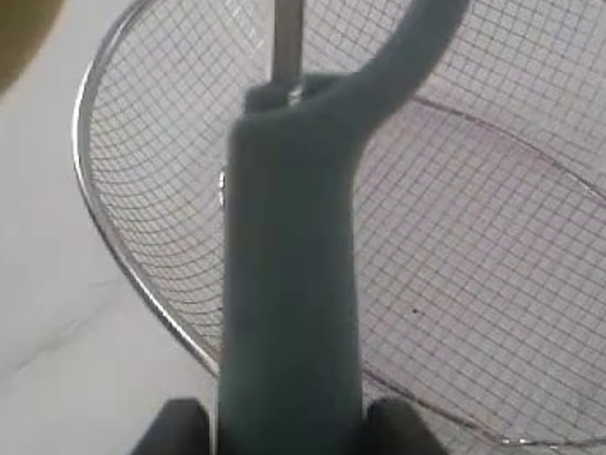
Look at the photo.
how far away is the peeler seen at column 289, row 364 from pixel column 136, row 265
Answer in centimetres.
22.7
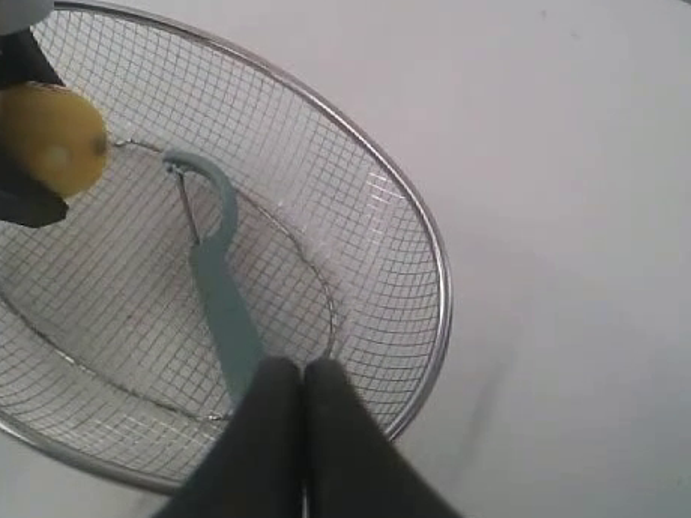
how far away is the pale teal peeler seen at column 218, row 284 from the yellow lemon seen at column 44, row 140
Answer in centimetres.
13.1
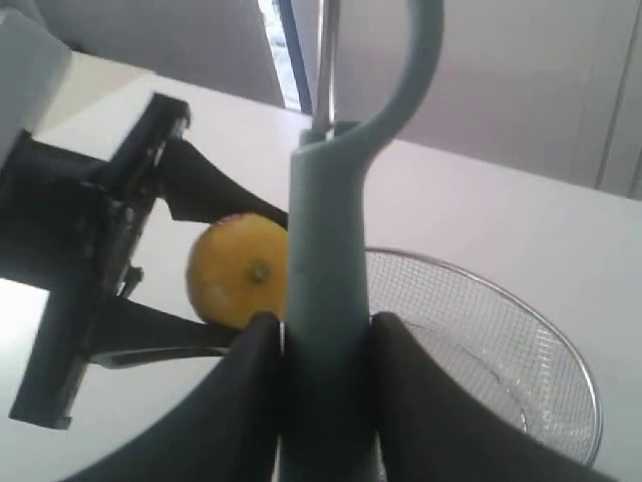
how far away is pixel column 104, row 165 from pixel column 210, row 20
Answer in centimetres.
159.3
